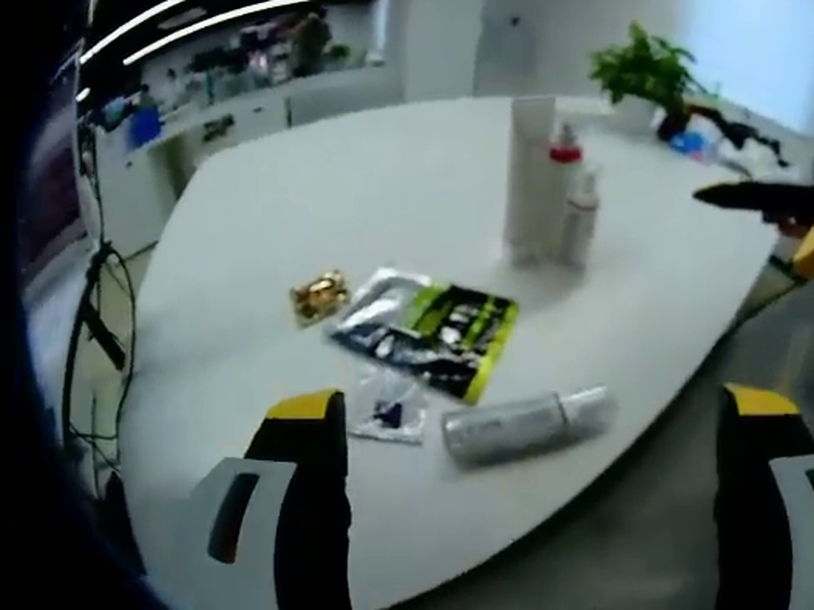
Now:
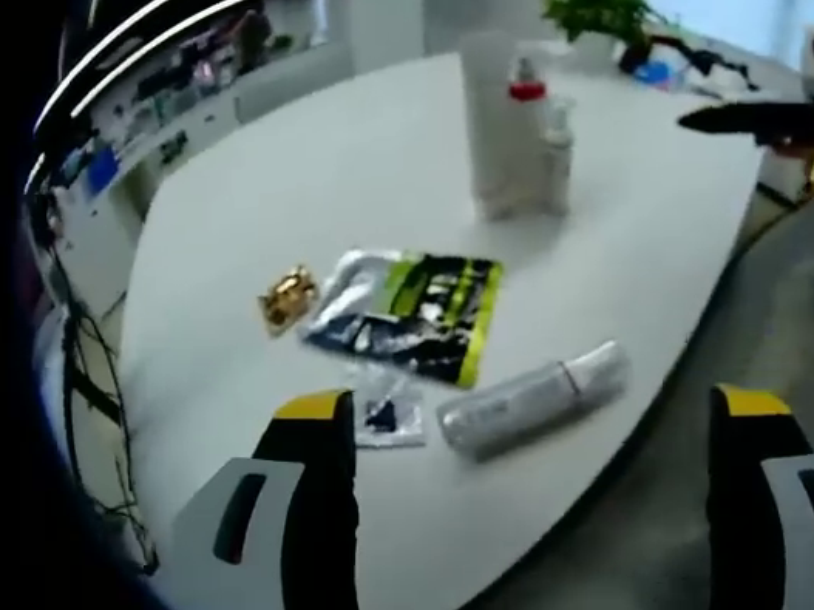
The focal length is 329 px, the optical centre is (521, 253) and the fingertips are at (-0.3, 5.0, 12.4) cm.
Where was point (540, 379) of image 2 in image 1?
[536, 407]
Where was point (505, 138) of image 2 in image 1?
[539, 193]
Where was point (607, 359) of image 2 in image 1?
[596, 400]
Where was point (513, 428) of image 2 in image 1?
[506, 444]
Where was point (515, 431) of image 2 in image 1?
[507, 446]
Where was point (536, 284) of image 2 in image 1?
[547, 327]
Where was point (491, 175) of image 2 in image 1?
[522, 224]
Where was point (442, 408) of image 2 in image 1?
[446, 416]
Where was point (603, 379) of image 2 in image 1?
[589, 416]
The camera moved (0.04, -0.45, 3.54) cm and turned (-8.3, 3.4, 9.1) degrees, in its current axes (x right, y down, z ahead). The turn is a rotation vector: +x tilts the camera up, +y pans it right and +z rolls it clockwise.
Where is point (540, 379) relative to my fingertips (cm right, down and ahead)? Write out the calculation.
In image 1: (536, 407)
Lens distortion: too large to triangulate
Depth by eye ≈ 18.5 cm
Right of the camera ≈ 1.2 cm
Down from the camera ≈ 7.5 cm
Offset = (right, down, depth) - fingertips = (1.2, 7.5, 18.5) - (-0.3, 5.0, 12.4) = (1.5, 2.5, 6.1) cm
Between the fingers? no
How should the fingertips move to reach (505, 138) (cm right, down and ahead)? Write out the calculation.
In image 1: (539, 193)
Lens distortion: small
Without the rotation = (539, 193) rotated by (8.3, -3.4, -9.1) degrees = (506, 142)
Shift in y = 142 - 138 = 4 px, too small to triangulate
Depth by eye ≈ 28.9 cm
Right of the camera ≈ -1.4 cm
Down from the camera ≈ -10.6 cm
Offset = (right, down, depth) - fingertips = (-1.4, -10.6, 28.9) - (-0.3, 5.0, 12.4) = (-1.1, -15.6, 16.5) cm
Between the fingers? no
